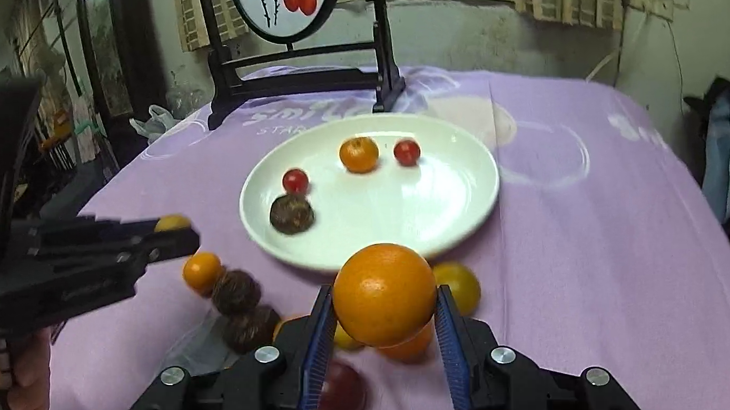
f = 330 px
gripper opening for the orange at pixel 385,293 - 35 millimeters
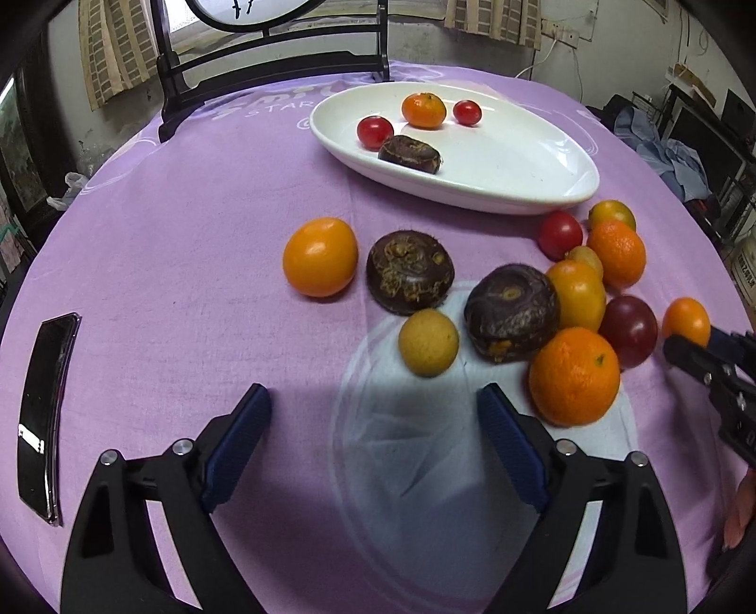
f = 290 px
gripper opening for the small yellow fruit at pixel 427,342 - 25 millimeters
